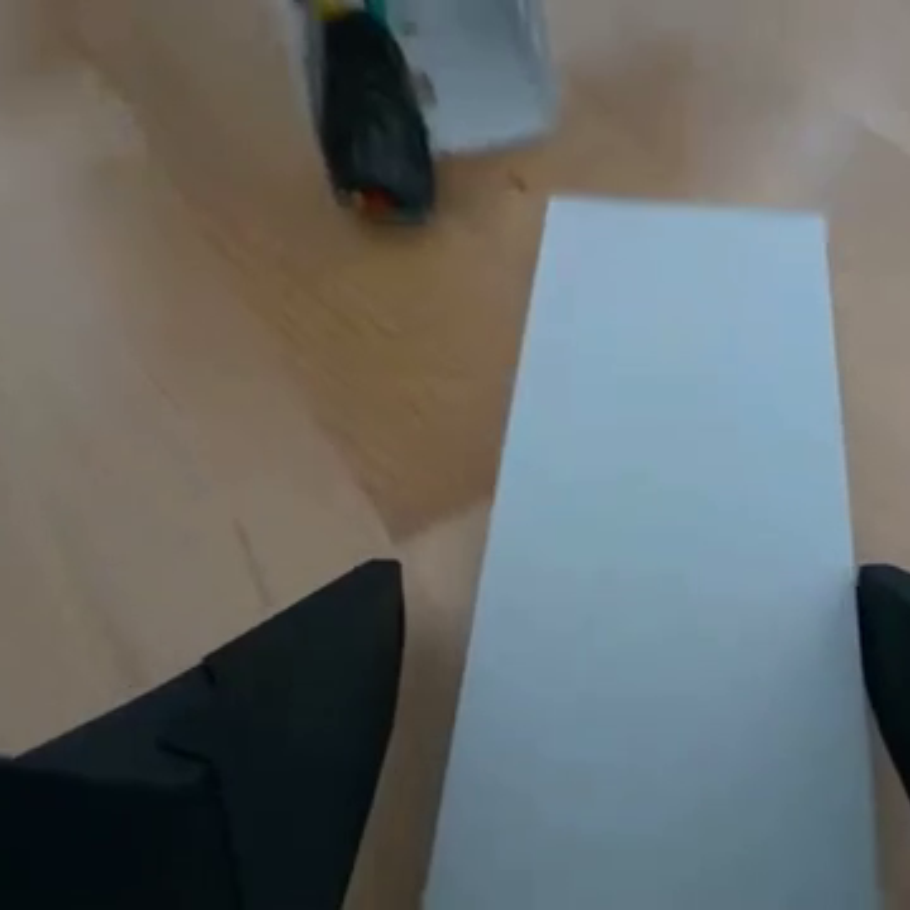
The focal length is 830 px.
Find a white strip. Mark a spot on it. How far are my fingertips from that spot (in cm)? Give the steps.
Where the fingertips would meet: pixel (620, 597), depth ≈ 10.9 cm
White strip: pixel (663, 792), depth ≈ 9.6 cm
Forward = object depth − fingertip depth = 9.6 − 10.9 = -1.3 cm
Right of the fingertips ≈ 0.4 cm
Down from the fingertips ≈ 2.1 cm
Distance = √(forward² + right² + down²) = √((-1.3)² + 0.4² + 2.1²) = 2.5 cm
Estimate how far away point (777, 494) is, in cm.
11.7
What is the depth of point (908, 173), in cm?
16.9
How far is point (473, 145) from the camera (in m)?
0.18
